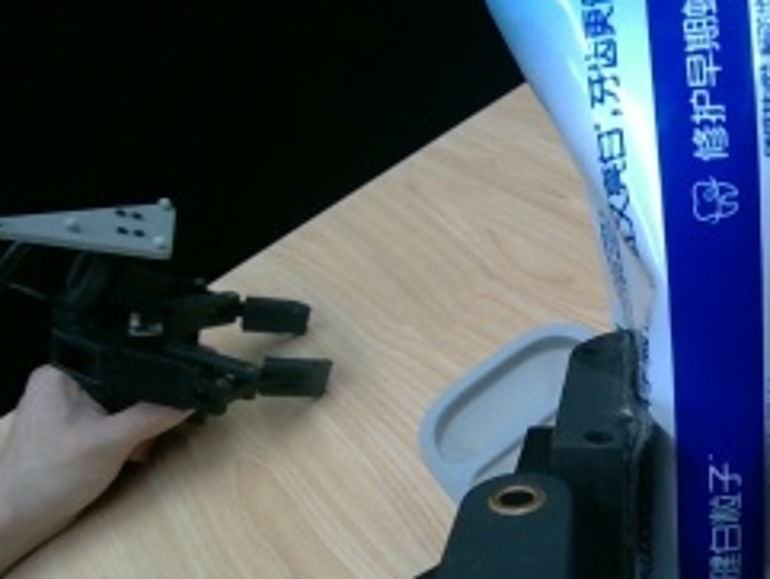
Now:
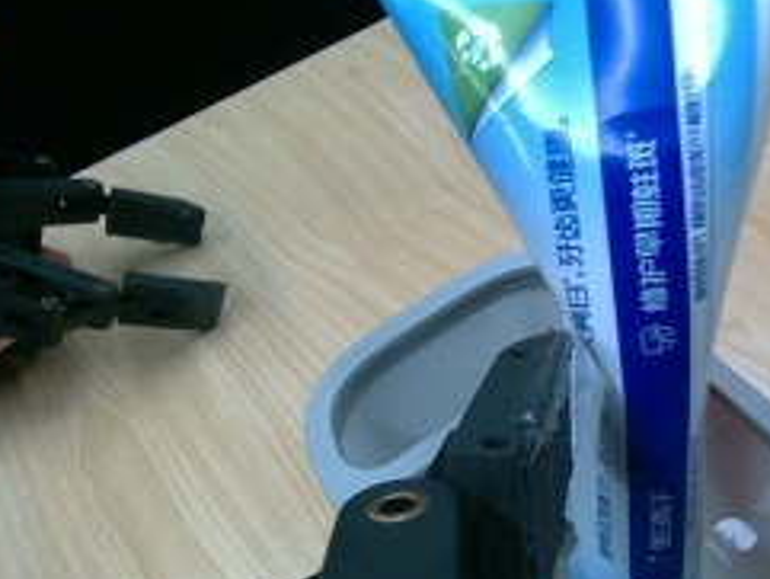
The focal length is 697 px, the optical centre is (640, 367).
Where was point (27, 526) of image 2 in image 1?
[207, 546]
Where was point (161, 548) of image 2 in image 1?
[302, 555]
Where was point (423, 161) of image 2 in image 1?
[471, 255]
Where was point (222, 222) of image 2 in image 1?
[321, 314]
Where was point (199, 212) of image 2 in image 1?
[306, 308]
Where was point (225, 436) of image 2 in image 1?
[340, 474]
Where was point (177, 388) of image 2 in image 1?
[301, 442]
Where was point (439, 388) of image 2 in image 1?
[497, 418]
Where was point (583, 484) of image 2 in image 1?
hidden
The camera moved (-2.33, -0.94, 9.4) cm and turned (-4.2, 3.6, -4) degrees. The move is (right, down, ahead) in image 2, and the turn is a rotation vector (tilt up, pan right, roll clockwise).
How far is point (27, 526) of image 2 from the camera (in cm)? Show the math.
In image 1: (207, 546)
Lens distortion: small
Corrected for the turn = (207, 546) rotated by (4.2, -3.6, 4) degrees = (141, 466)
Shift in x = 141 − 27 = 114 px
Pixels from centre = 141 − 640 = -499 px
Depth = (focal length × move right − pixels from centre × move ahead) / shift = (697 × (-2.33) − (-499) × 9.4) / 114 = (-1624.01 − (-4690.6)) / 114 = 3066.59 / 114 = 26.9 cm
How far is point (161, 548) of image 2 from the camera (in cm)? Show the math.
In image 1: (302, 555)
Lens distortion: small
Corrected for the turn = (302, 555) rotated by (4.2, -3.6, 4) degrees = (241, 481)
Shift in x = 241 − 161 = 80 px
Pixels from centre = 241 − 640 = -399 px
Depth = (focal length × move right − pixels from centre × move ahead) / shift = (697 × (-2.33) − (-399) × 9.4) / 80 = (-1624.01 − (-3750.6)) / 80 = 2126.59 / 80 = 26.6 cm
